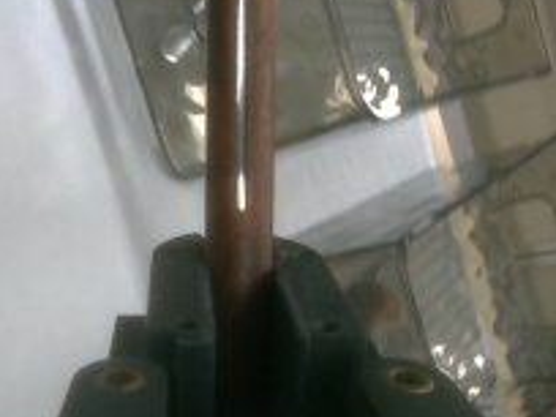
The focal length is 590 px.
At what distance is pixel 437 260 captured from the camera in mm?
386

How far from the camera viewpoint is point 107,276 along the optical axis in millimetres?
176

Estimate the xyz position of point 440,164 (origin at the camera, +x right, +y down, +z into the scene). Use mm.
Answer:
(105, -28, 420)

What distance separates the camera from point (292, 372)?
0.07m

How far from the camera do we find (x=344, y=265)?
17.9 centimetres

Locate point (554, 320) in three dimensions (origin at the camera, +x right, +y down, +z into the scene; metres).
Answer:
(0.171, 0.071, 0.400)

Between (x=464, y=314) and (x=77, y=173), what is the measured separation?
30.4 centimetres

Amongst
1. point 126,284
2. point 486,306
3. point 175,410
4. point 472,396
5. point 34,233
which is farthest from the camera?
point 486,306

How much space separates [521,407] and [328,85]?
0.23m

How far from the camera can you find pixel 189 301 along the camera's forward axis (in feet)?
0.26

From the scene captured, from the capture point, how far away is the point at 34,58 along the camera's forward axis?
171 millimetres

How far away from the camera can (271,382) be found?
0.08m

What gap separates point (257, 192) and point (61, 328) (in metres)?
0.10

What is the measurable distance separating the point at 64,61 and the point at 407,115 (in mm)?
259

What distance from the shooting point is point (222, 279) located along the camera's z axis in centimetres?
8.6

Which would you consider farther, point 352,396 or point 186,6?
point 186,6

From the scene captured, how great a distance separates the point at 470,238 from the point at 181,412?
14.73 inches

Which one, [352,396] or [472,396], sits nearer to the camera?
[352,396]

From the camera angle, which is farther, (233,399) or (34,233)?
(34,233)

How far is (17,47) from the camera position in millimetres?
167

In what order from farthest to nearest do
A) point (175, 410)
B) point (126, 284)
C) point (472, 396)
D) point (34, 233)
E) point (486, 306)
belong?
point (486, 306) → point (472, 396) → point (126, 284) → point (34, 233) → point (175, 410)

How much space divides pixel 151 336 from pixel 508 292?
0.38m

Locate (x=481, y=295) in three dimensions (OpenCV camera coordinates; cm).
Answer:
(13.3, 5.9, 42.1)
